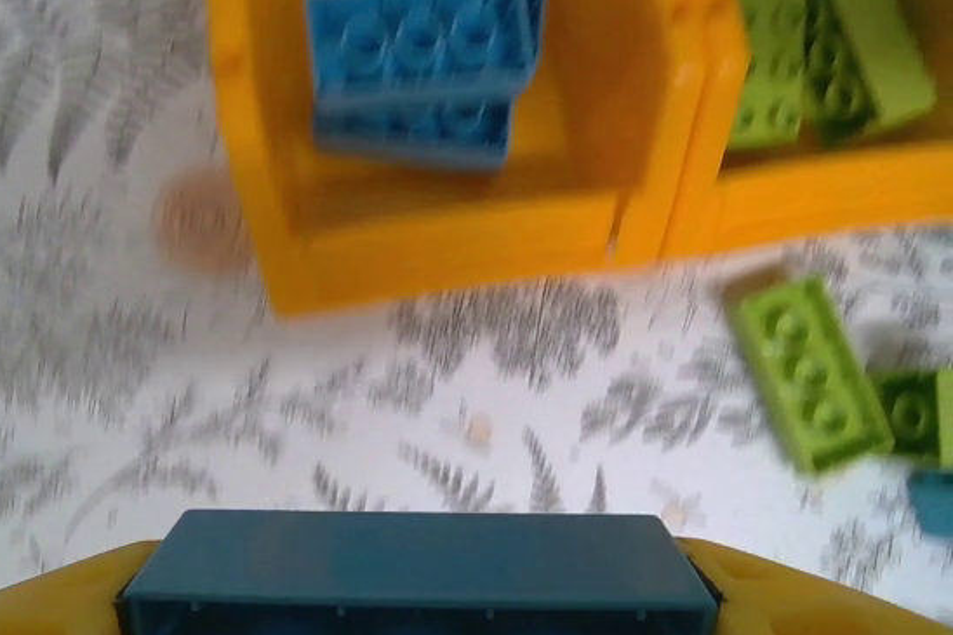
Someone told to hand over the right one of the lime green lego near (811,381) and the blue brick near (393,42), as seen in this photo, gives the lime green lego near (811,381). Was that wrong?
no
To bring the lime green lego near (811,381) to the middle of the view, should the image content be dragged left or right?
left
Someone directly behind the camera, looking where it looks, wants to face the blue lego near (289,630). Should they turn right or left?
left
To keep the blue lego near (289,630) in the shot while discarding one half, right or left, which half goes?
right
